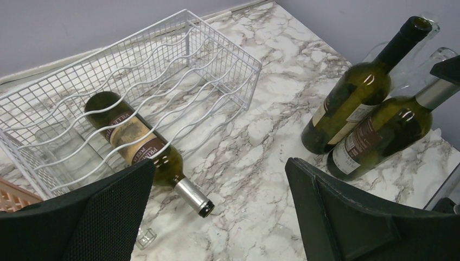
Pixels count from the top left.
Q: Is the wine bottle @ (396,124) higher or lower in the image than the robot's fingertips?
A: Higher.
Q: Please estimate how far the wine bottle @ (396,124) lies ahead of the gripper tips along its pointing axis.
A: 14.4 cm.
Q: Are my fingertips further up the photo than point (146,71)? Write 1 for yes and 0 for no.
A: 0.
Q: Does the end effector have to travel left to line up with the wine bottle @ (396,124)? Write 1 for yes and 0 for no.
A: 0
